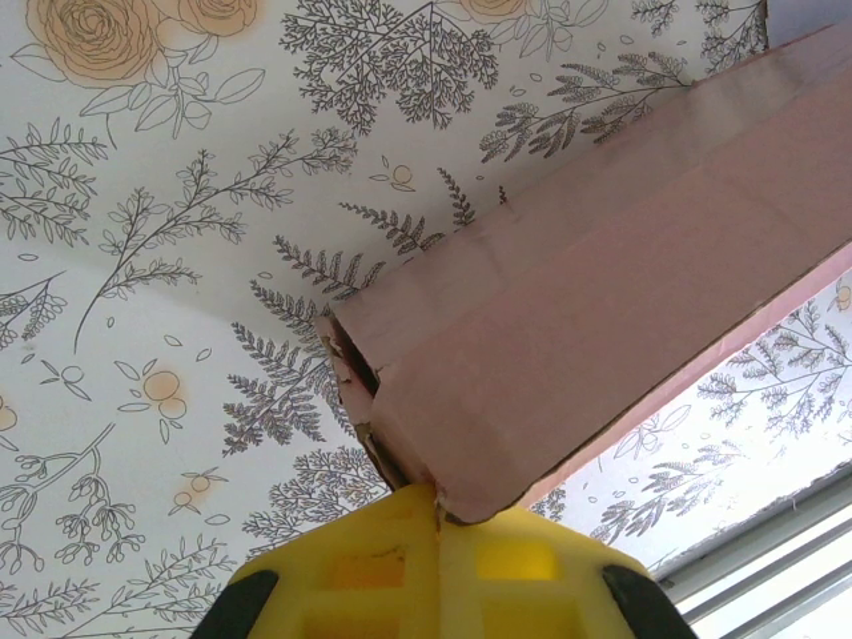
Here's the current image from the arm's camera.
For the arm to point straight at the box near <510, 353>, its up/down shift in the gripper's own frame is 0.018 meters up.
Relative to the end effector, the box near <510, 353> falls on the right.
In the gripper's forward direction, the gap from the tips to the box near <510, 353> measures 0.025 meters.
